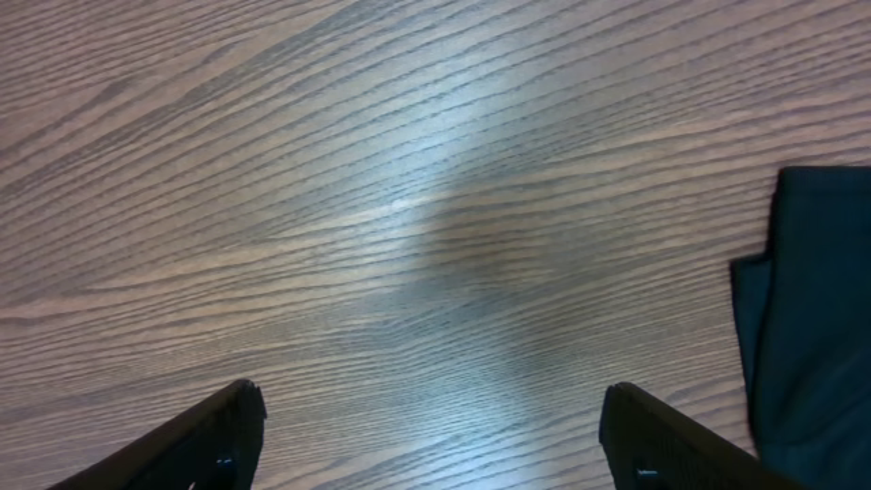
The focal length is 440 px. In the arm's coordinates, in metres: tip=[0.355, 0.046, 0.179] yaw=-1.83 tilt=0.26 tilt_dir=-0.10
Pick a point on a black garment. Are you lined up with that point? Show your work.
Black garment: at (799, 285)
Spot straight below the gripper: (445, 246)
Offset right in the image: about 0.211 m
Offset up in the image: about -0.019 m
Image right, in the arm's axes = (cos(yaw), sin(yaw)) = (cos(-1.83), sin(-1.83)) = (-0.256, -0.967)
Image up, in the arm's axes = (-sin(yaw), cos(yaw)) = (0.967, -0.256)
Move = offset right * image right + offset up * image up = 0.211 * (-0.256, -0.967) + (-0.019) * (0.967, -0.256) = (-0.072, -0.199) m
Target = tip + move = (0.355, 0.046) + (-0.072, -0.199) = (0.283, -0.153) m
Length of the move = sqrt((-0.072)^2 + (-0.199)^2) = 0.212 m
Lined up (within 0.02 m)? 0.212 >= 0.02, so no
